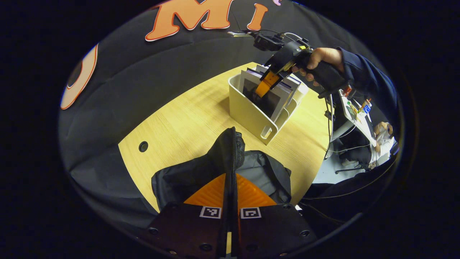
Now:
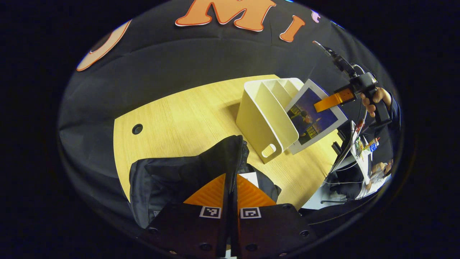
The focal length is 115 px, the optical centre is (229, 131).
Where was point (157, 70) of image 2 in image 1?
[143, 87]
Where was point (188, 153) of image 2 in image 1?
[197, 154]
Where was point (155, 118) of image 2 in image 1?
[156, 132]
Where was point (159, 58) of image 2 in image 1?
[141, 75]
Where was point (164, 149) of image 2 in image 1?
[174, 156]
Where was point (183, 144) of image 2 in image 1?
[190, 147]
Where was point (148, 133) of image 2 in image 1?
[154, 147]
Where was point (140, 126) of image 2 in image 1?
[144, 143]
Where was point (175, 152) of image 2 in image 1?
[185, 156]
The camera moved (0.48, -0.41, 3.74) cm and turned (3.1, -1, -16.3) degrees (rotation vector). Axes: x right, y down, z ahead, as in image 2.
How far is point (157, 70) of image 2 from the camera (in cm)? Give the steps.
In image 1: (143, 87)
Lens distortion: too large to triangulate
Depth by eye ≈ 34.0 cm
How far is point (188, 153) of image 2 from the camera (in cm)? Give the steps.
In image 1: (197, 154)
Lens distortion: small
Corrected for the turn = (197, 154) rotated by (-3.1, 1, 16.3) degrees = (193, 151)
Disparity in x = 193 − 188 = 5 px, too small to triangulate
Depth by eye ≈ 37.7 cm
